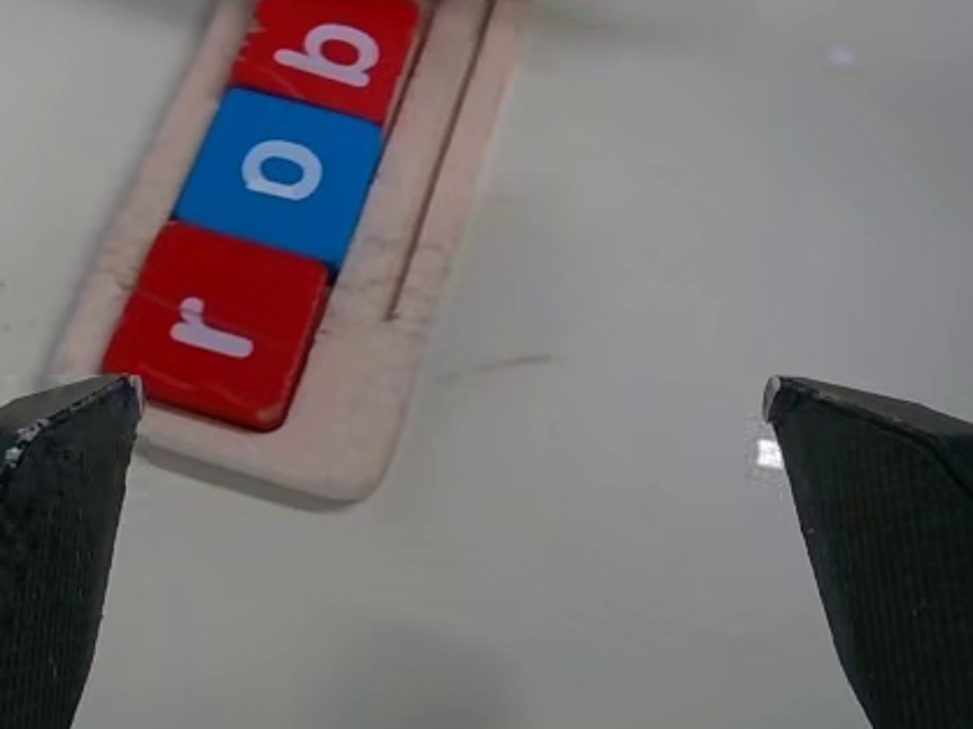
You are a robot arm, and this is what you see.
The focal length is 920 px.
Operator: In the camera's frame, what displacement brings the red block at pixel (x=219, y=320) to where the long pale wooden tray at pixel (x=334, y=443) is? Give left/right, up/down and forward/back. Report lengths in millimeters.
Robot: Right: 19 mm, then down: 20 mm, then back: 2 mm
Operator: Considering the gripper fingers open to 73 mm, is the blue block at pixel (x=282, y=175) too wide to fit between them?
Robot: No
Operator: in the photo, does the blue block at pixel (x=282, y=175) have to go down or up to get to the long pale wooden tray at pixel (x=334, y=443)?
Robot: Down
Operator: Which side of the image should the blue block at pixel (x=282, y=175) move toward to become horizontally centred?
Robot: Right
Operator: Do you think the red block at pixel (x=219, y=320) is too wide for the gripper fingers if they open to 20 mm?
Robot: Yes
